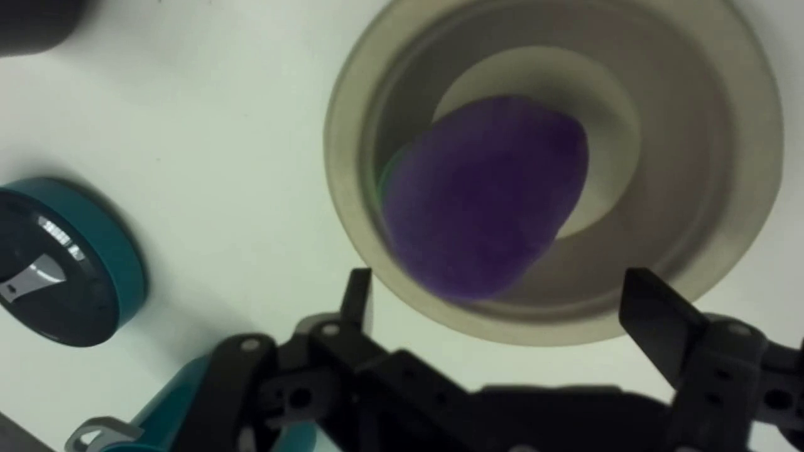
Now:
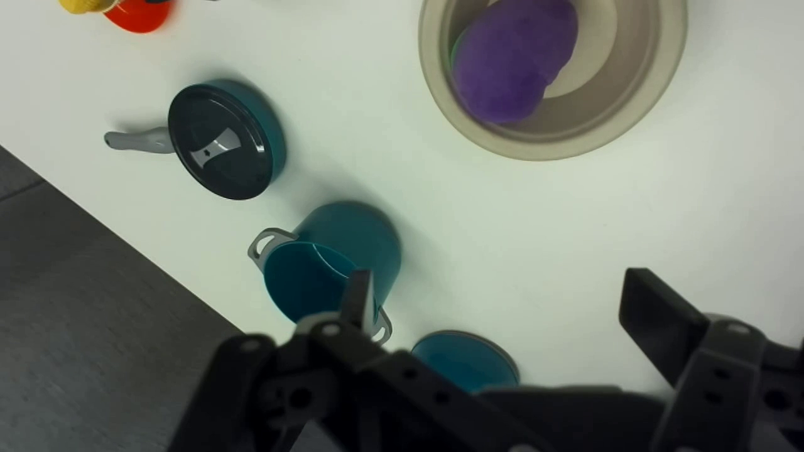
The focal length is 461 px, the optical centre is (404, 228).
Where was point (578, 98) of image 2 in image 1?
[580, 253]
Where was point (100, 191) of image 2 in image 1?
out of view
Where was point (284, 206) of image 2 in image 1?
[152, 348]
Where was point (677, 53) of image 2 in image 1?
[762, 218]
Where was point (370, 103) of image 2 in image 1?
[266, 227]
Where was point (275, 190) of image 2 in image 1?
[136, 326]
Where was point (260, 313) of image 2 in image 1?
out of view
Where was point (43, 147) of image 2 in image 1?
out of view
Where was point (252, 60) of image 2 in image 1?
[89, 154]
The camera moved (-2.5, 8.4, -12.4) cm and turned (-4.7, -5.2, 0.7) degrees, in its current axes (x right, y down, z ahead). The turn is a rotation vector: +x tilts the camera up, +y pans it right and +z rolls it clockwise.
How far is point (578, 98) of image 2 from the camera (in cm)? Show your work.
Same point in image 1: (580, 253)
Lens distortion: small
With the camera's turn undone = (580, 253) rotated by (4.7, 5.2, -0.7) degrees = (630, 213)
Parallax in y = 213 - 98 = 115 px
Pixels from centre = 213 - 228 = -15 px
Depth = (focal length * move down - pixels from centre * move ahead) / parallax = (461 * 8.4 - (-15) * (-12.4)) / 115 = (3872.4 - 186) / 115 = 3686.4 / 115 = 32.1 cm
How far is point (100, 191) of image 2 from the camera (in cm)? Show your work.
Same point in image 1: out of view, so can't triangulate
Depth by eye ~ 56.8 cm
